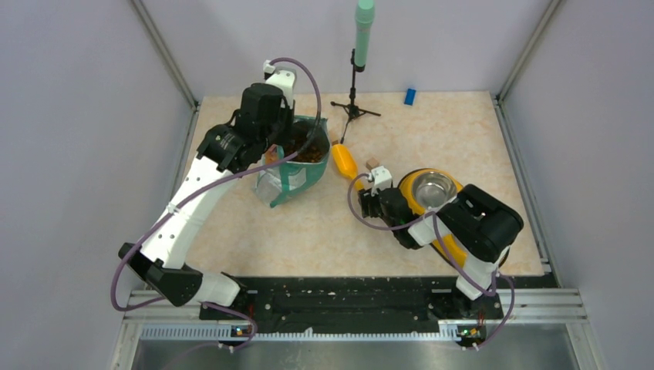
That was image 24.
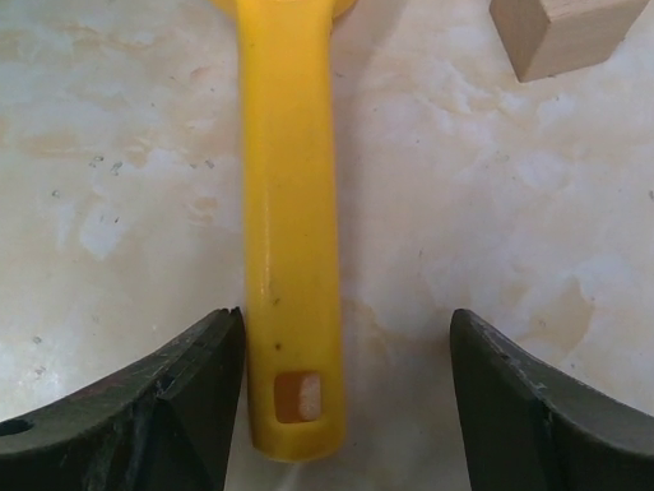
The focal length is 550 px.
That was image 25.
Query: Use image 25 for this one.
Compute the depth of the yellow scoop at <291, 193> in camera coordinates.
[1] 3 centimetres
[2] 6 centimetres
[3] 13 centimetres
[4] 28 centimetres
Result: 3
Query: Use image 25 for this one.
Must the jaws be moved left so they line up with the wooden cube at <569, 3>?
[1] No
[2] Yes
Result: 1
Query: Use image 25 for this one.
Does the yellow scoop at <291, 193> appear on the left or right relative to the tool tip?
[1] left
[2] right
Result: 1
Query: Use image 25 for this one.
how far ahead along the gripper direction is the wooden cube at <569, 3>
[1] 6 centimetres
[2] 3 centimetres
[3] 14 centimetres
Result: 1
